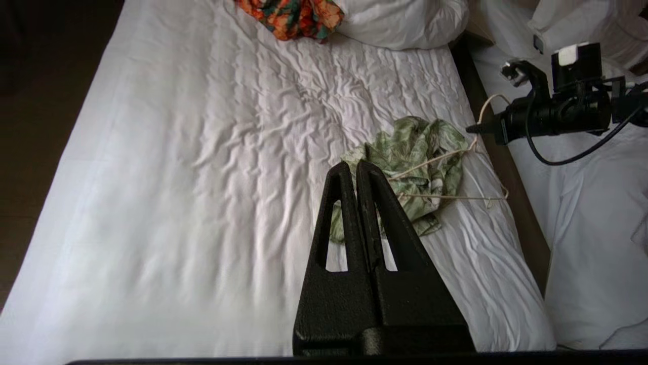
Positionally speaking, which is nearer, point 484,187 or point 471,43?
point 484,187

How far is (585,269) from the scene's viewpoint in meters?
1.24

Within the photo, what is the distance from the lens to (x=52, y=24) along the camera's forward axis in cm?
137.0

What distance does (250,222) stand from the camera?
2.220 ft

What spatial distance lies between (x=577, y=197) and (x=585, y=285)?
35.4cm

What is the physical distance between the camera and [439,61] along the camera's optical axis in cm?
131.7

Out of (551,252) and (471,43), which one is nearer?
(551,252)

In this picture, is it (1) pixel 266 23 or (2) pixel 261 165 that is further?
(1) pixel 266 23

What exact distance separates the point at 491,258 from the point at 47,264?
96.9cm

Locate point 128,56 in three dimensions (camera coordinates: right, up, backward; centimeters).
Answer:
(-45.9, 30.8, -76.0)

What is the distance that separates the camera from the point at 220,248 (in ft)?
2.06

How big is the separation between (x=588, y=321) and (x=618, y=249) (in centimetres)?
28.9

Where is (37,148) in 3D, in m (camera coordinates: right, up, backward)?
(-0.997, 0.135, -1.125)

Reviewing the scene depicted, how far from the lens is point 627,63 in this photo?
187.3cm

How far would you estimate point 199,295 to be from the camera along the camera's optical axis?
0.57m

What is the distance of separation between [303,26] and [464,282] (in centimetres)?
86.9

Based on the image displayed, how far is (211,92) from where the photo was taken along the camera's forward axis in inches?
31.56
